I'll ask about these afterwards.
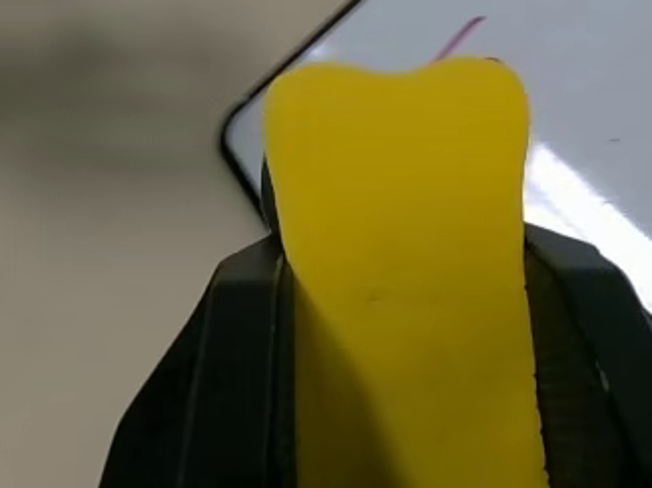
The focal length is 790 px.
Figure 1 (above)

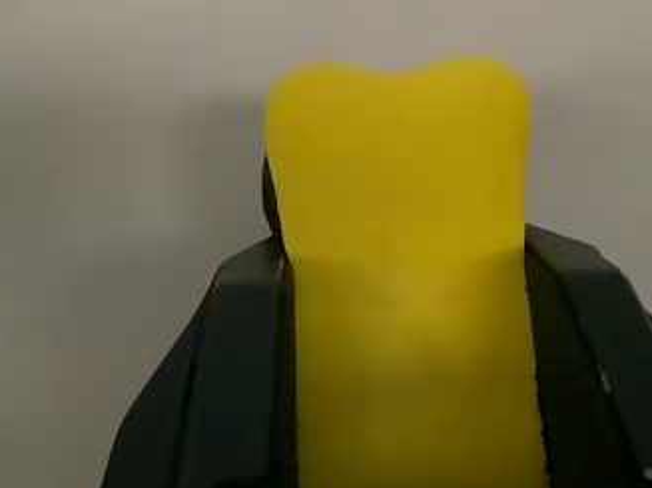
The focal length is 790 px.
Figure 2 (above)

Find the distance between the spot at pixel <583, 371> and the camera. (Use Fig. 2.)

71 mm

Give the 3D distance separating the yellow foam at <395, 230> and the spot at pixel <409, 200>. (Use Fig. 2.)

4 mm

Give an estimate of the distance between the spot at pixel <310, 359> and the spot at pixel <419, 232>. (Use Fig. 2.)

19 mm

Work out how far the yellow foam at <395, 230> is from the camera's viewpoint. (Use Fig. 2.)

87 mm

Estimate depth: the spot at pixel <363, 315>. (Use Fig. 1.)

84 mm

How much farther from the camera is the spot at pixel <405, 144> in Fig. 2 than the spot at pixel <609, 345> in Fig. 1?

21 mm

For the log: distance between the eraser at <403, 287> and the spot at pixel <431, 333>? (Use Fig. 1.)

6 mm

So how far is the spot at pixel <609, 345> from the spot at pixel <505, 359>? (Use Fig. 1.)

14 mm

